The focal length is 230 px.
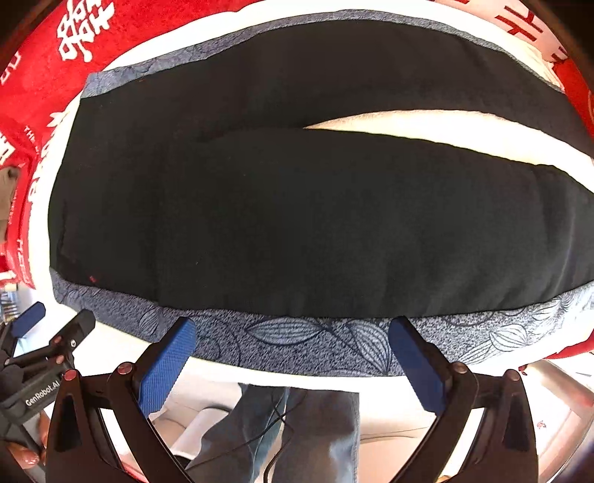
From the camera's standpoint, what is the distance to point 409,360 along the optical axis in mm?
83

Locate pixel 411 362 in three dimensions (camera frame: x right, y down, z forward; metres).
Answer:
(0.053, 0.049, 0.081)

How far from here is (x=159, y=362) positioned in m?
0.072

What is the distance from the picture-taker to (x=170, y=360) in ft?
0.265

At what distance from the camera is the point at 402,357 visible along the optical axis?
9.1 cm

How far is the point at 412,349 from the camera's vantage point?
8.3 cm

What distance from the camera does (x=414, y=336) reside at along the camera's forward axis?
8.6 cm

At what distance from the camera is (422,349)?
7.7cm

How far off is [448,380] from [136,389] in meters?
0.109

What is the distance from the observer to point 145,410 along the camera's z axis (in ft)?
0.175

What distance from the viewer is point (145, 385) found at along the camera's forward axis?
0.058 meters

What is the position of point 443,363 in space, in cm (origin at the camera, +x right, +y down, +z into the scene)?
(5.9, 4.4, 6.5)

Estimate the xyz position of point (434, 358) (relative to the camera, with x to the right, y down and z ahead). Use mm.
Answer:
(57, 43, 70)
